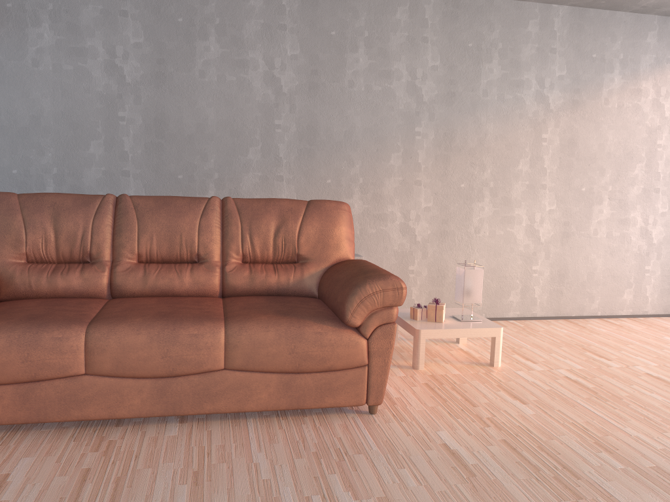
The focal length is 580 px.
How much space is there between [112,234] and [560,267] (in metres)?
3.46

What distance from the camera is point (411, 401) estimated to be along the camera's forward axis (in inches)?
113

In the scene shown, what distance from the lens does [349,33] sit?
415 centimetres

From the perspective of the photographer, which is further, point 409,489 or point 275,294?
point 275,294

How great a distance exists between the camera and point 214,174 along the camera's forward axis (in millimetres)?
4074

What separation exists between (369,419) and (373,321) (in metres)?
0.45

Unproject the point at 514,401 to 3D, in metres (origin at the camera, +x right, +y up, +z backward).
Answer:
(0.90, -0.75, -2.91)

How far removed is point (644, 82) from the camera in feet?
15.4

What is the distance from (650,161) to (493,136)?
1419 mm

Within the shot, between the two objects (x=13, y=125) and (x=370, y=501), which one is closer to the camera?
(x=370, y=501)

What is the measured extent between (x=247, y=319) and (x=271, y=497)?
32.4 inches

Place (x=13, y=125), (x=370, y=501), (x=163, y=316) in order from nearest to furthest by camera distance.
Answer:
(x=370, y=501), (x=163, y=316), (x=13, y=125)

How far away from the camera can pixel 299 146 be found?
418 cm

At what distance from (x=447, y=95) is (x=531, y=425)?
8.61 feet

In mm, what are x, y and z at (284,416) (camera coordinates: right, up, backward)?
(-230, -752, -2631)

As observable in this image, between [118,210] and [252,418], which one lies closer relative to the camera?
[252,418]

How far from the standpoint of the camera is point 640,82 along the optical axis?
15.4 ft

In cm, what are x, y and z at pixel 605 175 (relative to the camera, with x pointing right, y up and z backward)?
(220, 61, -472)

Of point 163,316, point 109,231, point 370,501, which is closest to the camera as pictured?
point 370,501

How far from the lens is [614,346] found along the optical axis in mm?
3984

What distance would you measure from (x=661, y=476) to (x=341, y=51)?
3238 millimetres

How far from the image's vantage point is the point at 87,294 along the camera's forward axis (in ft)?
9.52

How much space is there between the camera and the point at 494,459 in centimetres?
228
